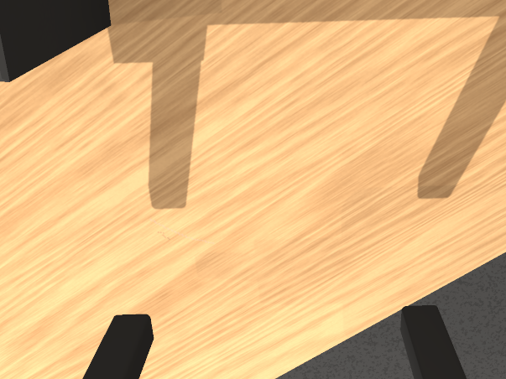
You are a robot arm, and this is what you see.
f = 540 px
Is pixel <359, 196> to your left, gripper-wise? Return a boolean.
False

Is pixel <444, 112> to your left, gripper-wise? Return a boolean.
False

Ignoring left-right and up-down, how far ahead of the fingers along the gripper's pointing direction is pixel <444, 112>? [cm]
3.3 centimeters.

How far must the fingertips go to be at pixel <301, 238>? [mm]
36 millimeters.

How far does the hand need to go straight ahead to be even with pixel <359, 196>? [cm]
3.4 centimeters.

